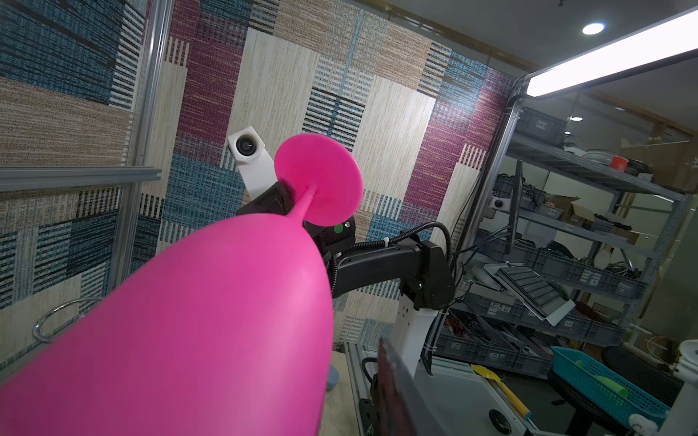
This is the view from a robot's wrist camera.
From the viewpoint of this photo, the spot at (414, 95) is 71.3 cm away.
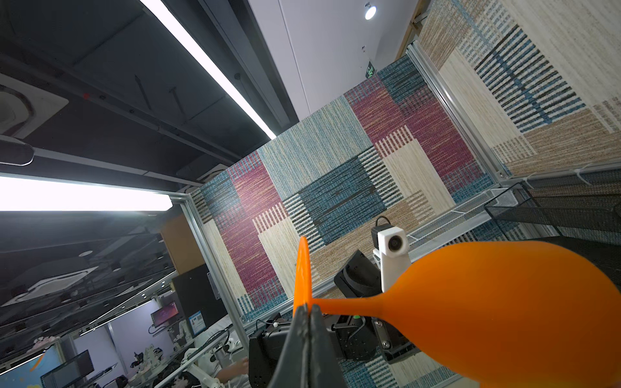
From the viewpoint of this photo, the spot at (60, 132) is 214.2 cm away.
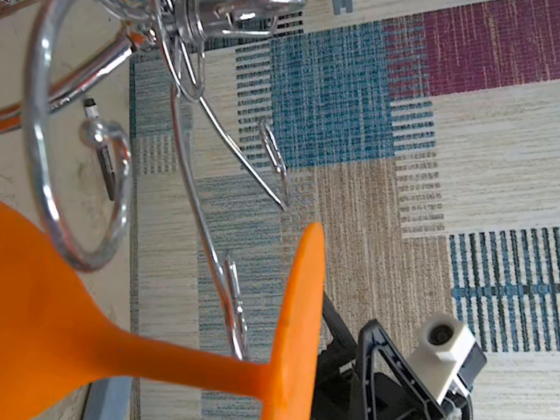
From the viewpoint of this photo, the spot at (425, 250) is 73.8 cm away.
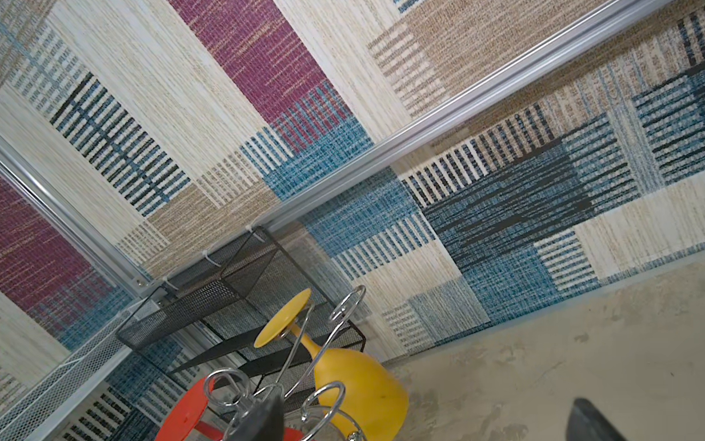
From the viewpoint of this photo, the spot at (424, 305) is 76.1 cm away.
